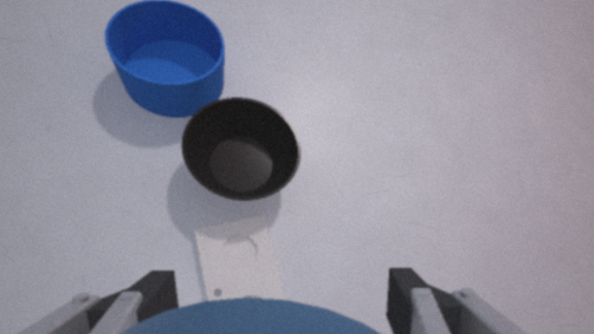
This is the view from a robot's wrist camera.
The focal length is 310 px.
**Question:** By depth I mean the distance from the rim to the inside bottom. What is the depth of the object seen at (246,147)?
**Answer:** 3.9 cm

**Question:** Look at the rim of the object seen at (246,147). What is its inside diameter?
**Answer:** 10.9 cm

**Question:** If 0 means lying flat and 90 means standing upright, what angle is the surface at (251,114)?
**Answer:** 62 deg

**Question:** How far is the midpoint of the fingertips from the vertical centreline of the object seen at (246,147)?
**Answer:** 14.7 cm

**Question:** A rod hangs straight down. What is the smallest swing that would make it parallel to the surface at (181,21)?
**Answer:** 0 deg

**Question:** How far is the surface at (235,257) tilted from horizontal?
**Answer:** 0 deg

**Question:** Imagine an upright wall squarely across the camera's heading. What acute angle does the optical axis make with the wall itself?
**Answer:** 29 deg

